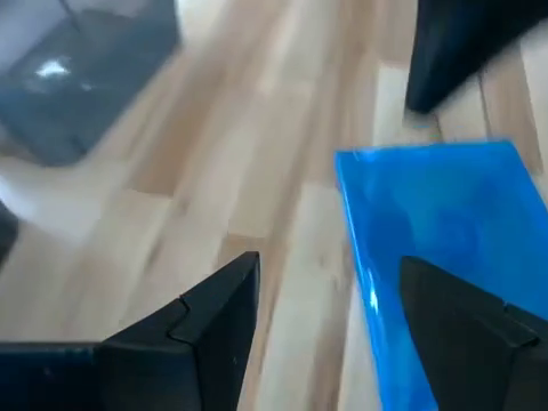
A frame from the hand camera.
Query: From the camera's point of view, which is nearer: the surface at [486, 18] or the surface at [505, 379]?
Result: surface at [505, 379]
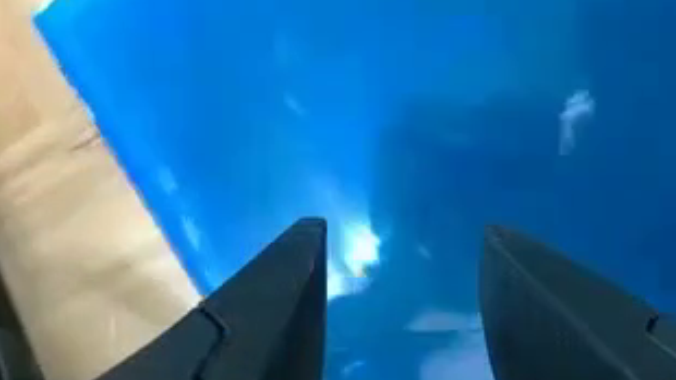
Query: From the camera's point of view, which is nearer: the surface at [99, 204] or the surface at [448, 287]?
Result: surface at [448, 287]
